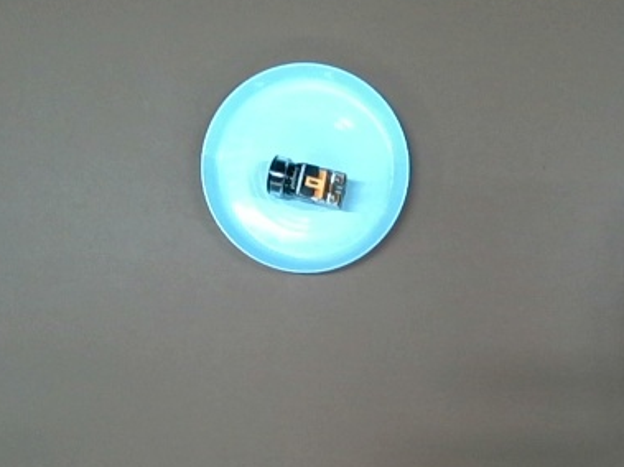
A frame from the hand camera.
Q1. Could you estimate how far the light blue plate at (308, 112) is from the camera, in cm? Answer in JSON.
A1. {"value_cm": 58.1}

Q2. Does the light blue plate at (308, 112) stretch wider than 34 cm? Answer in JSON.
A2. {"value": false}

